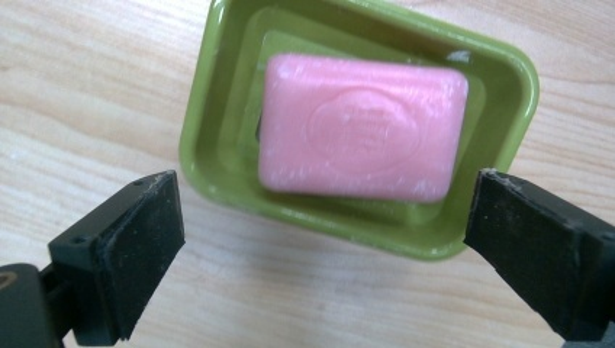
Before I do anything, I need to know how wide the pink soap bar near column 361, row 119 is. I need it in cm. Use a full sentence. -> To fit around the pink soap bar near column 361, row 119, the fingers should spread 4.9 centimetres.
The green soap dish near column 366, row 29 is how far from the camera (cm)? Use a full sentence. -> The distance between the lens and the green soap dish near column 366, row 29 is 12.3 centimetres.
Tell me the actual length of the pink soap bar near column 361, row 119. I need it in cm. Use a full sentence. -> The actual length of the pink soap bar near column 361, row 119 is close to 7.2 centimetres.
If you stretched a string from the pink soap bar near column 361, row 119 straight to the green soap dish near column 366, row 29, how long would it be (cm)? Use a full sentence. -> The estimated distance from the green soap dish near column 366, row 29 to the pink soap bar near column 361, row 119 is 4.0 centimetres.
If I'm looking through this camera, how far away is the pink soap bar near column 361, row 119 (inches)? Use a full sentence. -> The distance between the lens and the pink soap bar near column 361, row 119 is 4.4 inches.
